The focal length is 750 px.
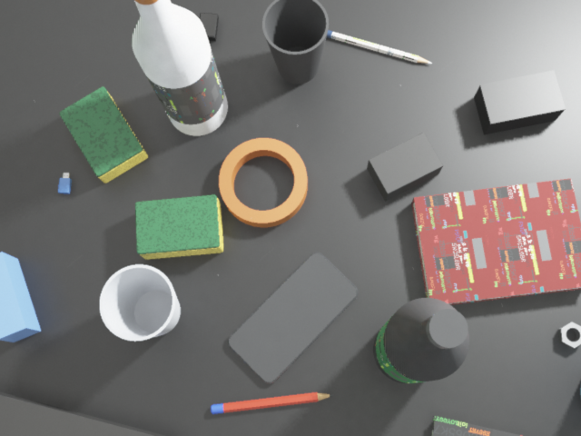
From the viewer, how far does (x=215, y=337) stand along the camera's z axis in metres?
0.887

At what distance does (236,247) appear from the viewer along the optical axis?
2.986ft

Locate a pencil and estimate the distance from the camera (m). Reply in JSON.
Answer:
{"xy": [376, 47], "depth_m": 0.953}

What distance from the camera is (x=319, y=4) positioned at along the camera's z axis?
85.8cm

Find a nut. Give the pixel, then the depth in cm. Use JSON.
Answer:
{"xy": [578, 332], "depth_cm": 86.2}

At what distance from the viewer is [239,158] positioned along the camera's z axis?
910 millimetres

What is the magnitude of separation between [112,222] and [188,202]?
0.108 m

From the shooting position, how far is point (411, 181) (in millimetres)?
882

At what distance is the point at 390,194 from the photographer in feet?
2.932

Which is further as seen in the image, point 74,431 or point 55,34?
point 55,34

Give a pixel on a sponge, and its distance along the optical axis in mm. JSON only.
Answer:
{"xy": [103, 134], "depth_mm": 913}

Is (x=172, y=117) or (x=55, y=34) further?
(x=55, y=34)

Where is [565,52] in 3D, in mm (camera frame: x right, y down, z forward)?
(348, -210, 951)

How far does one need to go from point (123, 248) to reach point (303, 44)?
13.41 inches

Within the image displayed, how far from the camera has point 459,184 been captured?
0.917m

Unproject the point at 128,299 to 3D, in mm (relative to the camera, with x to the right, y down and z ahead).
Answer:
(-187, 94, 870)

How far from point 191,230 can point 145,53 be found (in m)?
0.221

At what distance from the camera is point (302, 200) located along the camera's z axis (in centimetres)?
90.4

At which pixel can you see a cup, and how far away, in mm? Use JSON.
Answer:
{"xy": [139, 303], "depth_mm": 895}

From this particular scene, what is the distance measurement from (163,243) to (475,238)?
1.187 ft
